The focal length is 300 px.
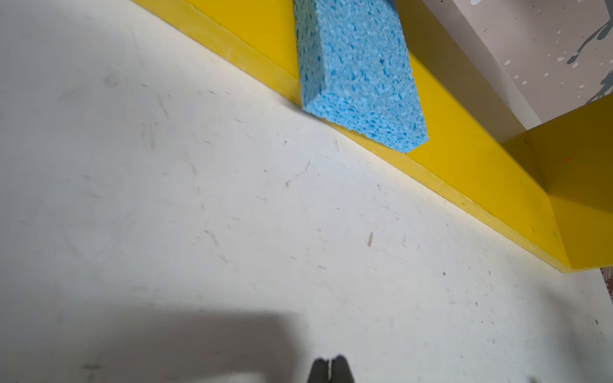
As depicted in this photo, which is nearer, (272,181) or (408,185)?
(272,181)

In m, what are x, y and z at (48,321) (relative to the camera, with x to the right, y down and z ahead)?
(-0.057, 0.027, 0.072)

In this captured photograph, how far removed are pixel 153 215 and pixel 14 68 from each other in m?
0.05

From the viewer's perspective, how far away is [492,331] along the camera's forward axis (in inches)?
7.86

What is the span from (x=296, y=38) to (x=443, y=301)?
0.15m

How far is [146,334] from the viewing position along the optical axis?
8.2 cm

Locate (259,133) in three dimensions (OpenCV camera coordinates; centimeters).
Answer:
(-1.9, -2.2, 12.8)

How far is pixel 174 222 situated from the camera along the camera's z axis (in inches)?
3.74

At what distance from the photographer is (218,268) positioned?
99 mm

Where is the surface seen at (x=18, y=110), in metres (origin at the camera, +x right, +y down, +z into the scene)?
(-0.070, -0.019, 0.081)

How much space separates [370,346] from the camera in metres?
0.13

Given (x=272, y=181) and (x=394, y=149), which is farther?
(x=394, y=149)

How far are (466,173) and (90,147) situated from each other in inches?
9.01

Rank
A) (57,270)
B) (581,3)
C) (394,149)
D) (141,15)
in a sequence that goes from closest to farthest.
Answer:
1. (57,270)
2. (141,15)
3. (394,149)
4. (581,3)

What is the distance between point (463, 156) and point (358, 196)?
0.13m

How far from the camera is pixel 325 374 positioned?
83 mm

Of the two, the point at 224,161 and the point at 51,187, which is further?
the point at 224,161

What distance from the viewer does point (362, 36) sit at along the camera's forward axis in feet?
0.50

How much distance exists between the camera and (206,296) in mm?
94

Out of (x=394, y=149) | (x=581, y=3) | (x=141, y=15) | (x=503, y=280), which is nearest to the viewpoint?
(x=141, y=15)

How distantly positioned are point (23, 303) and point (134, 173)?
37 mm

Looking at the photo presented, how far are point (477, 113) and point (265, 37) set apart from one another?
0.814ft

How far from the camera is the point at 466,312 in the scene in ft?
0.61
